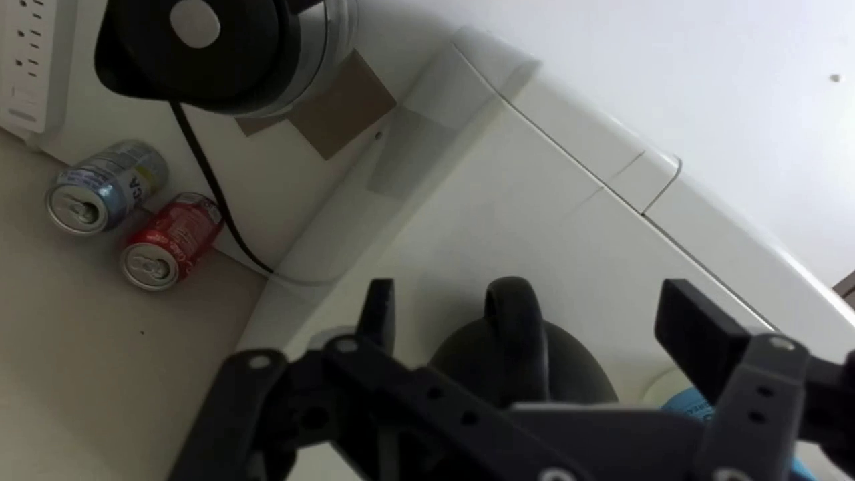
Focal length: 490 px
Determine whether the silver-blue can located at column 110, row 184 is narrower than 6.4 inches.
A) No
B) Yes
B)
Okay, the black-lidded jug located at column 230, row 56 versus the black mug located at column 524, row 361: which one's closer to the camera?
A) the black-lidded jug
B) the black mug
B)
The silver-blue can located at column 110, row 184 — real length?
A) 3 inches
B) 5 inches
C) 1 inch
B)
